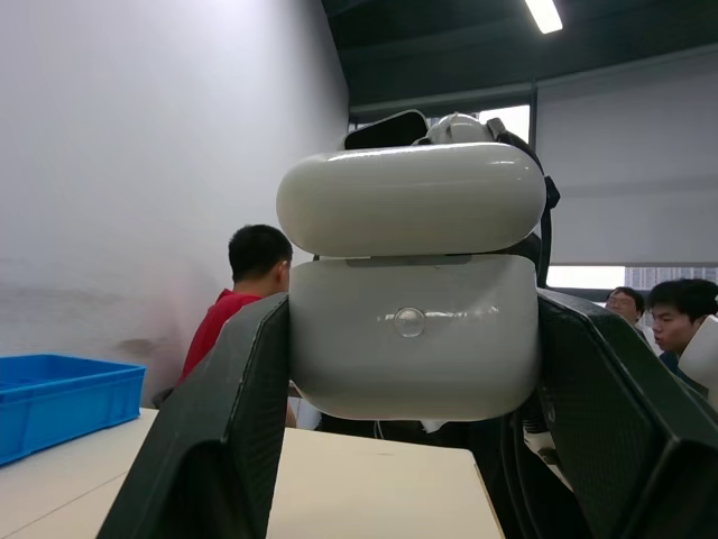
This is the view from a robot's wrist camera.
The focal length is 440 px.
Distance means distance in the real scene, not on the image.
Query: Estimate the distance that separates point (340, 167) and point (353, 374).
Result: ~4.0 cm
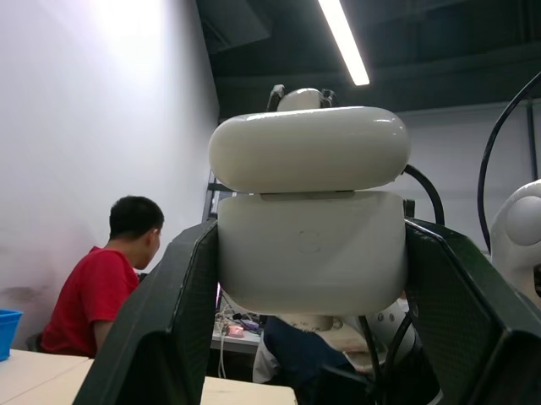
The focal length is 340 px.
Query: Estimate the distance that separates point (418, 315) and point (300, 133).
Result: ~5.5 cm
